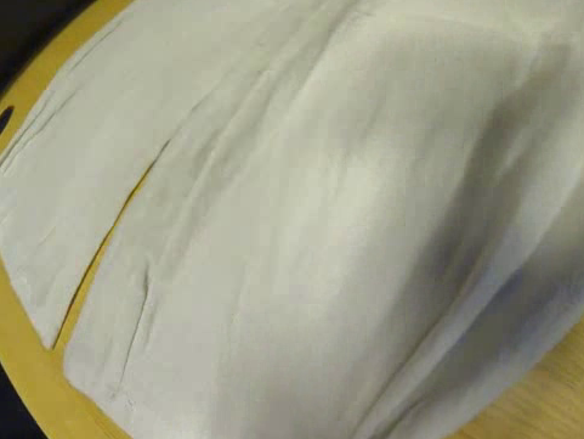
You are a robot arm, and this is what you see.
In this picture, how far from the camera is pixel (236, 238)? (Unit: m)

0.166 metres

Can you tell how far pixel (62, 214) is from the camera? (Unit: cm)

21.5 centimetres

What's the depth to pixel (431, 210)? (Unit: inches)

5.3 inches

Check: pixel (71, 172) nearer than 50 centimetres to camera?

yep

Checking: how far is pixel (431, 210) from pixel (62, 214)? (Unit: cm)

21.0 centimetres

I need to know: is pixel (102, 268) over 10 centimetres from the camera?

yep

